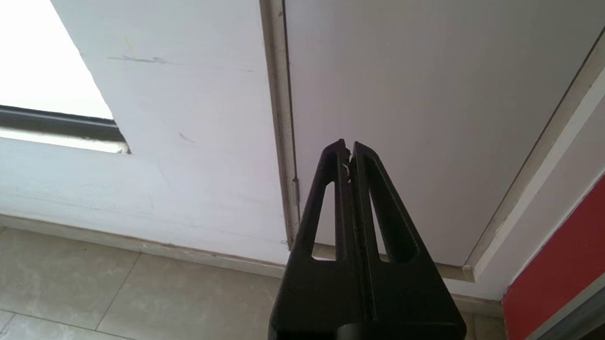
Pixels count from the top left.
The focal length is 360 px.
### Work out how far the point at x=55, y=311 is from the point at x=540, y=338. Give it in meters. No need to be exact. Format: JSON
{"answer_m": 1.41}

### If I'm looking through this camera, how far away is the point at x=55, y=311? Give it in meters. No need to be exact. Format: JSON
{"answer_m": 1.20}

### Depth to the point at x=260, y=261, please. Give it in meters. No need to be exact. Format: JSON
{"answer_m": 1.21}

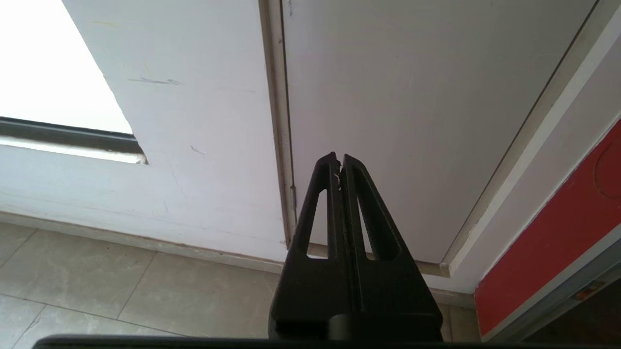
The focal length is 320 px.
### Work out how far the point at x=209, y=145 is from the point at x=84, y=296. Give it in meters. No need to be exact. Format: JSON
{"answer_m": 0.87}

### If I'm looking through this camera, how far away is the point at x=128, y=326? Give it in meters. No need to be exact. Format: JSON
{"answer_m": 1.10}

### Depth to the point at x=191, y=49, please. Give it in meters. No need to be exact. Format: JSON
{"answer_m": 0.62}

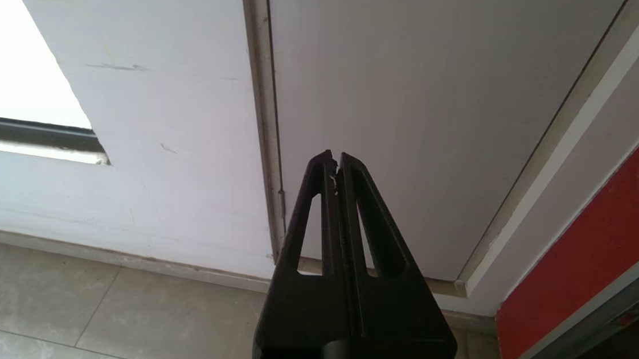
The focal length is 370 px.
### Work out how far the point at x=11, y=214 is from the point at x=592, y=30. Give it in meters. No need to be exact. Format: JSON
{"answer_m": 1.58}

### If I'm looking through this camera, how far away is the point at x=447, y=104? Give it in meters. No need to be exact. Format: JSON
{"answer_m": 0.66}

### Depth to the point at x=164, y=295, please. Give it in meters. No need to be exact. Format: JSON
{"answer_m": 1.21}

